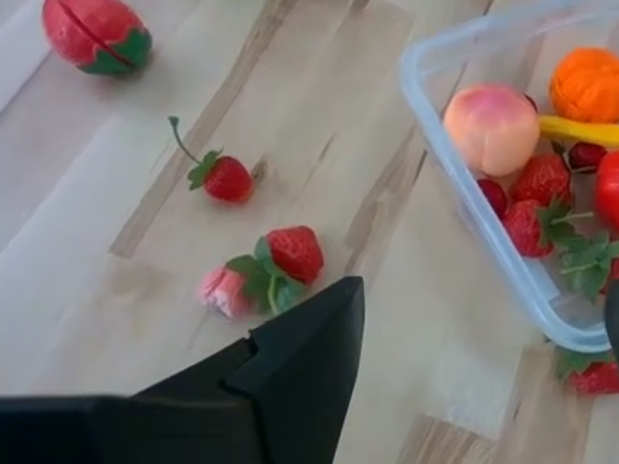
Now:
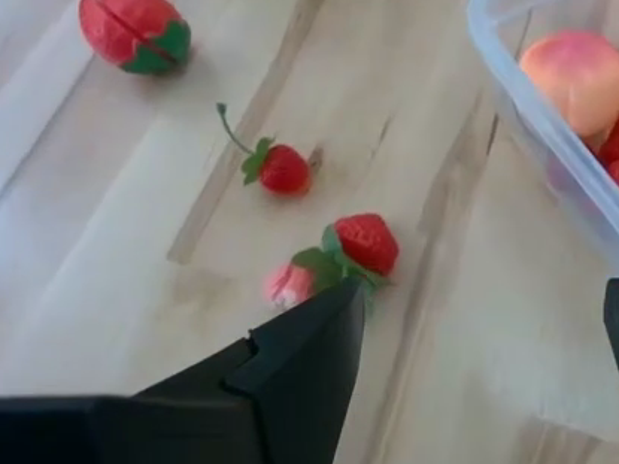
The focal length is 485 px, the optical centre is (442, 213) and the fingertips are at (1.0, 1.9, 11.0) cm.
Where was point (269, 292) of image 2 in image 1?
[203, 292]
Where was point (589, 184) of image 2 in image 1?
[484, 227]
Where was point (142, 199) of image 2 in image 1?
[90, 193]
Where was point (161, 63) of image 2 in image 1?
[119, 67]
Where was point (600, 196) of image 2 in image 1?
[491, 238]
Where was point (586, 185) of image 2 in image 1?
[482, 227]
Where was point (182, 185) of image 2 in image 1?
[130, 184]
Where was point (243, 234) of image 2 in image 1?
[184, 235]
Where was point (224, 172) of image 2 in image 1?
[171, 175]
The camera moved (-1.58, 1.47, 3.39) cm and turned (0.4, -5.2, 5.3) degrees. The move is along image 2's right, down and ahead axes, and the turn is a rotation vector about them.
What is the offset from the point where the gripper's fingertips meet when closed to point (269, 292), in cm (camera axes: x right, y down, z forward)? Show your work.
In image 1: (203, 292)
Lens distortion: small
Without the rotation = (203, 292) rotated by (-0.4, 5.2, -5.3) degrees = (263, 311)
Parallax in y = 311 - 292 = 19 px
Pixels from centre = 311 - 213 = 98 px
Depth = (focal length × move down - pixels from centre × move ahead) / parallax = (485 × 1.47 - 98 × 3.39) / 19 = (712.95 - 332.22) / 19 = 380.73 / 19 = 20.0 cm
Right of the camera = (x - centre x) × depth / focal length = (269 - 442) × 20.0 / 485 = -7.1 cm
Down from the camera = (y - centre y) × depth / focal length = (292 - 213) × 20.0 / 485 = 3.3 cm
From the fingertips = (right, down, depth) - fingertips = (-7.1, 3.3, 20.0) - (1.0, 1.9, 11.0) = (-8.1, 1.4, 9.0) cm
Would closing now pinch that exact spot? no
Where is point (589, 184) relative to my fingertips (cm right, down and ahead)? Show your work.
In image 1: (484, 227)
Lens distortion: small
Without the rotation = (484, 227) rotated by (-0.4, 5.2, -5.3) degrees = (530, 225)
Parallax in x = 530 - 589 = -59 px
Pixels from centre = 530 - 442 = 88 px
Depth = (focal length × move right - pixels from centre × move ahead) / parallax = (485 × (-1.58) - 88 × 3.39) / (-59) = (-766.3 - 298.32) / (-59) = -1064.62 / (-59) = 18.0 cm
Right of the camera = (x - centre x) × depth / focal length = (589 - 442) × 18.0 / 485 = 5.5 cm
Down from the camera = (y - centre y) × depth / focal length = (184 - 213) × 18.0 / 485 = -1.1 cm
From the fingertips = (right, down, depth) - fingertips = (5.5, -1.1, 18.0) - (1.0, 1.9, 11.0) = (4.5, -3.0, 7.0) cm
Would closing now pinch that exact spot? no
